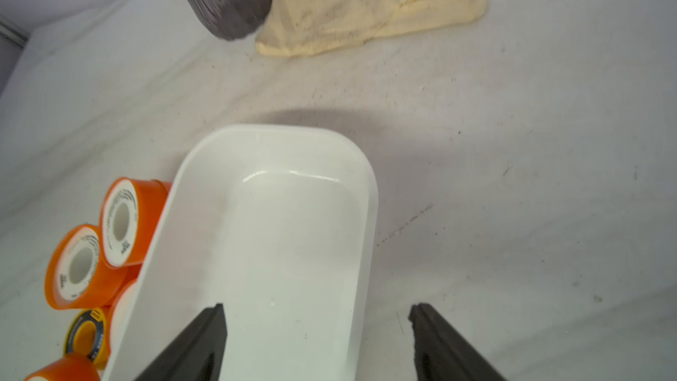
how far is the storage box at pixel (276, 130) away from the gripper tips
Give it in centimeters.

12.9 centimeters.

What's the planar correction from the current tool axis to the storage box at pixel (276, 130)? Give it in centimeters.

Left: 2.9 centimeters, up: 2.8 centimeters.

